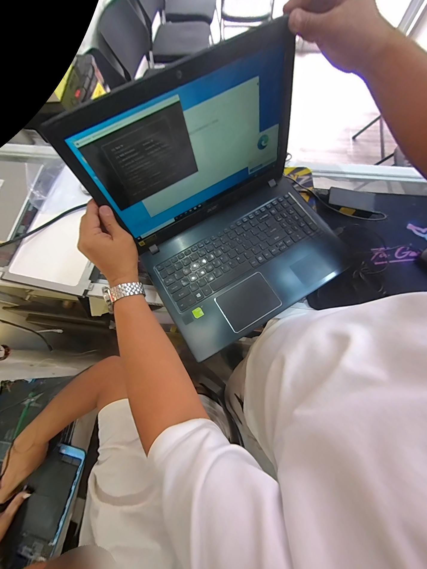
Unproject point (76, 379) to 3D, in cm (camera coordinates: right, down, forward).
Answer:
(-34.6, 24.2, 54.8)

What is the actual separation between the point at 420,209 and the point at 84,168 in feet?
2.290

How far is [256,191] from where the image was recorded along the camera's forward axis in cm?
49.8

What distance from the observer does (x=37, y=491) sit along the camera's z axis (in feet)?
1.868

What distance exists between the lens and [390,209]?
49.7 cm

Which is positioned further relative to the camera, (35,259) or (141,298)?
(35,259)

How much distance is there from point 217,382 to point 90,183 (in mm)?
1244

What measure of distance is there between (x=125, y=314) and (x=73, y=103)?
0.924 meters

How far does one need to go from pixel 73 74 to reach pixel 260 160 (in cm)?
88.7

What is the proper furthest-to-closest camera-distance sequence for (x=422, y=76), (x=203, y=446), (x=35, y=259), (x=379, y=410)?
(x=35, y=259), (x=422, y=76), (x=203, y=446), (x=379, y=410)

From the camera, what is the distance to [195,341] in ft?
1.300

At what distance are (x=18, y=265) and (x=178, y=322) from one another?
391mm

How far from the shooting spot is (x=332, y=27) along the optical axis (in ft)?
0.979

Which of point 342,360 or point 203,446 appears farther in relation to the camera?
point 342,360

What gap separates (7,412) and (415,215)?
3.971ft

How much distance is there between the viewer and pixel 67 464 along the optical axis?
587mm

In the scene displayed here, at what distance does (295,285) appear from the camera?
16.81 inches

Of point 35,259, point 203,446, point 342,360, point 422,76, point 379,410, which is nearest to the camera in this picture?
point 379,410

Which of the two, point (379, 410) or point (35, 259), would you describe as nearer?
point (379, 410)

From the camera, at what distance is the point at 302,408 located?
0.806ft

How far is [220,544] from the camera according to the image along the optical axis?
162 mm

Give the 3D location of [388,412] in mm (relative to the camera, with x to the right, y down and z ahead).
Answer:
(137, 100, 169)

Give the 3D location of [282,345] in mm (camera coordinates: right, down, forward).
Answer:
(106, 94, 334)
